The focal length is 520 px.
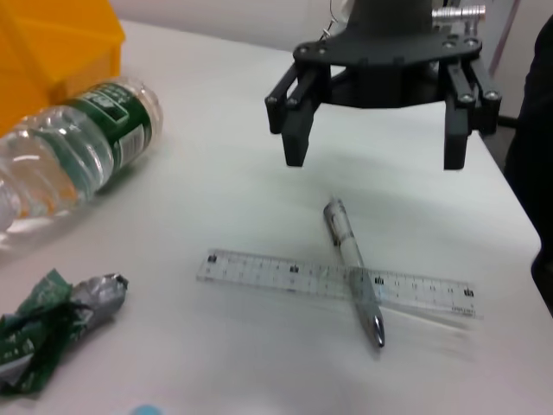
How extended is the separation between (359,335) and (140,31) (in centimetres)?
56.6

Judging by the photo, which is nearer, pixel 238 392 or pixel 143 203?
pixel 238 392

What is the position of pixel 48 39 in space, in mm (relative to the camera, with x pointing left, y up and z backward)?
(196, 150, -469)

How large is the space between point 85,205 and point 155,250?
65 mm

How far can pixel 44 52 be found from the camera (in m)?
0.475

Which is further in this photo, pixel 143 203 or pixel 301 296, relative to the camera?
pixel 143 203

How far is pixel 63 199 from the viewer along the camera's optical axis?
311mm

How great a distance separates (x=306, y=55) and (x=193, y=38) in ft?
1.584

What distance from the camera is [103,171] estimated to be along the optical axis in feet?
1.100

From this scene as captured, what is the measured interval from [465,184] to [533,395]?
0.232 meters

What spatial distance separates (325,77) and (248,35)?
0.529 meters

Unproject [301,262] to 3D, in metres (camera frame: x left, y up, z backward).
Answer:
(-0.019, -0.033, -0.328)

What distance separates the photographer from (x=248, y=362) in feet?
0.841

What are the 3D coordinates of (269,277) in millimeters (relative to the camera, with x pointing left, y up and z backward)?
(1, -40, -312)

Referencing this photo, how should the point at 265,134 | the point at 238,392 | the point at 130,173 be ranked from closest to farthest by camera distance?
1. the point at 238,392
2. the point at 130,173
3. the point at 265,134

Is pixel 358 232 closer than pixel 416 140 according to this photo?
Yes

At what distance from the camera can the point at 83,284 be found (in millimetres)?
262

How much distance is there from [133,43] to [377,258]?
1.505ft

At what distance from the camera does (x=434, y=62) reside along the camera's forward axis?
25.8cm

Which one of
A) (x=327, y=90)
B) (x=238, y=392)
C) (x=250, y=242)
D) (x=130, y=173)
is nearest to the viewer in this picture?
(x=238, y=392)

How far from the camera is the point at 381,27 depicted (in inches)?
11.02

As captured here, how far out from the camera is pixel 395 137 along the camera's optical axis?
0.536 meters

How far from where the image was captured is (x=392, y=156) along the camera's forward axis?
496 mm
